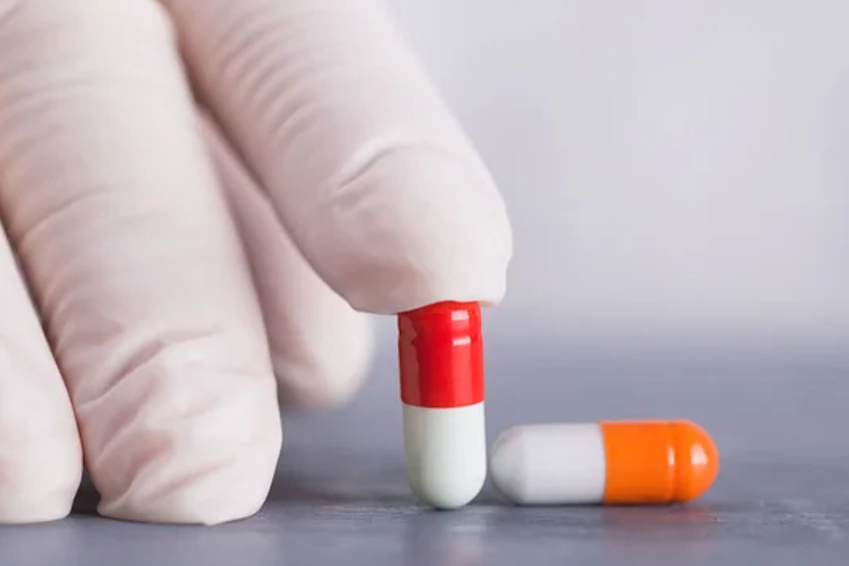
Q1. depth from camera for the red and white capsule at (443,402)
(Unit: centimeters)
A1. Around 15.4 centimeters

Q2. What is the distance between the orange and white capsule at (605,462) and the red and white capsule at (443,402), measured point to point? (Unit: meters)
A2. Around 0.015 meters

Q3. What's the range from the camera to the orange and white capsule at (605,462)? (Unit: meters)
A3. Around 0.158 meters

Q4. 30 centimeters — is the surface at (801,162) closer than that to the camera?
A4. Yep

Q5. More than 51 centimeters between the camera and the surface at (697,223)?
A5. Nope

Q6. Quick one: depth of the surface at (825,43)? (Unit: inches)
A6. Around 9.0 inches

